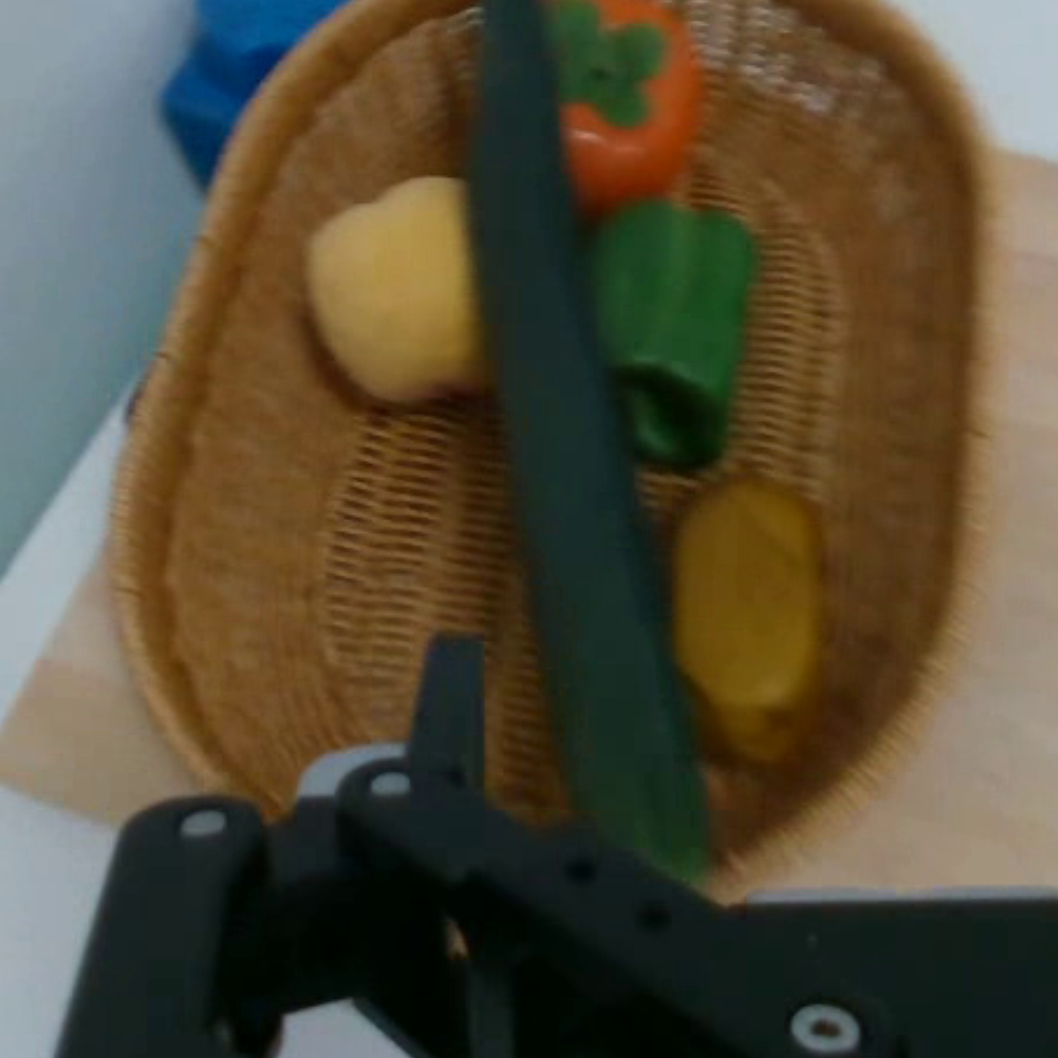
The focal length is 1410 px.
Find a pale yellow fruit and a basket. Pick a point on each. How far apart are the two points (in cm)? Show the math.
Pale yellow fruit: at (396, 286), depth ≈ 46.3 cm
Basket: at (960, 415), depth ≈ 43.8 cm
Offset in the image plane ≈ 18.2 cm
Depth offset = 46.3 - 43.8 = 2.5 cm
Straight-line distance = √(offset in the image plane² + depth offset²) = √(18.2² + 2.5²) = 18.4 cm
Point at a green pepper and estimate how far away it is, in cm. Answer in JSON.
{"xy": [682, 321], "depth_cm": 46.0}
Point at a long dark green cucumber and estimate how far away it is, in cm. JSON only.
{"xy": [574, 490], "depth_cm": 39.7}
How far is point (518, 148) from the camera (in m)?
0.452
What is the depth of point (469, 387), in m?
0.493
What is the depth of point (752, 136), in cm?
55.8
